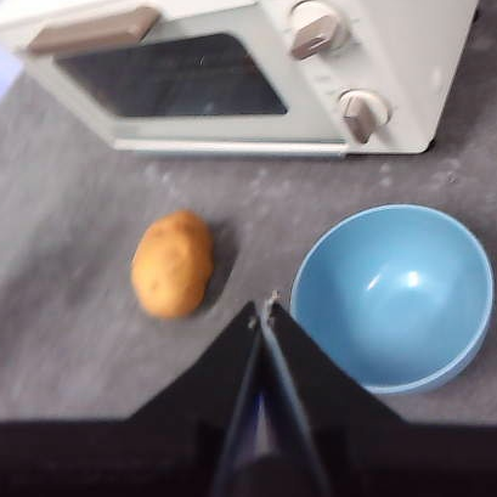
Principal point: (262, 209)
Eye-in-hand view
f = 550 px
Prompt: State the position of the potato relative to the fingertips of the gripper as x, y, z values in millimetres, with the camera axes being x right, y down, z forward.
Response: -71, 12, 300

